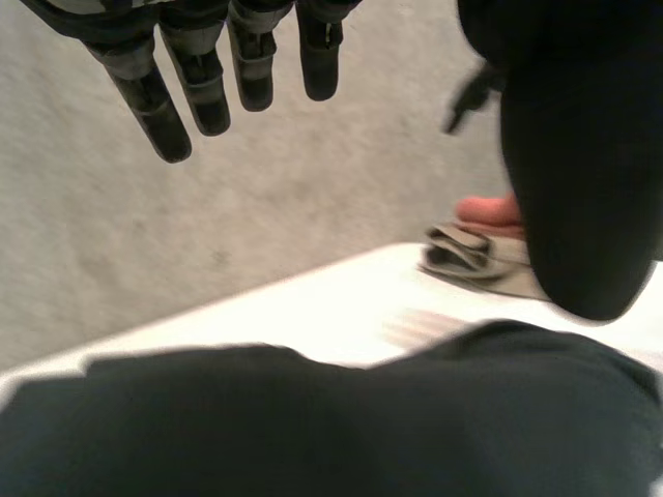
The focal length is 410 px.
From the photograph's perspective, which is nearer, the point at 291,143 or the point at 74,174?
the point at 74,174

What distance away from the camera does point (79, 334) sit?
0.564 m

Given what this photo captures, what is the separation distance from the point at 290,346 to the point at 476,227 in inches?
13.27

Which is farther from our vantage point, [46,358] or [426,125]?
[426,125]

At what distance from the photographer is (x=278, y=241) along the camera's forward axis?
2.472 feet

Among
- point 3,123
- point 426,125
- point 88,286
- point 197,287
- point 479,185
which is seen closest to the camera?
point 3,123

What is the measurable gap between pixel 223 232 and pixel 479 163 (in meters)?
0.774

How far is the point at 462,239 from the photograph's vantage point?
1.915 feet

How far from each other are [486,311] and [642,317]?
0.501ft

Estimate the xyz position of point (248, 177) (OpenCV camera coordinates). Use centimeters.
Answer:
(-14.6, -12.9, 70.4)

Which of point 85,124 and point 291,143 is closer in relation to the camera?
point 85,124

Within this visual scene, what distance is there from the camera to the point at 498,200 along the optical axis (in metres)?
0.590

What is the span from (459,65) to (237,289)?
80.3 cm

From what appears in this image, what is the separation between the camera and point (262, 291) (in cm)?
71.8

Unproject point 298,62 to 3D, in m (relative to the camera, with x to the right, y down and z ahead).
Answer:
(-0.062, -0.349, 0.746)

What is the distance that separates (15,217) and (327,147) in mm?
518

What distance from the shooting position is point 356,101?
0.842 m

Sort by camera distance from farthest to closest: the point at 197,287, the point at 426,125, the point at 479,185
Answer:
the point at 479,185
the point at 426,125
the point at 197,287

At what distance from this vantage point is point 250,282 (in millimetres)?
725

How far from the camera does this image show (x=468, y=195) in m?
1.116

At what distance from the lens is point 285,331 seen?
0.513 meters

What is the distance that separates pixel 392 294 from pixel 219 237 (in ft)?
0.993

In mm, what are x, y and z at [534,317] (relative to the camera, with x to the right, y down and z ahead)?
(223, 73, 448)
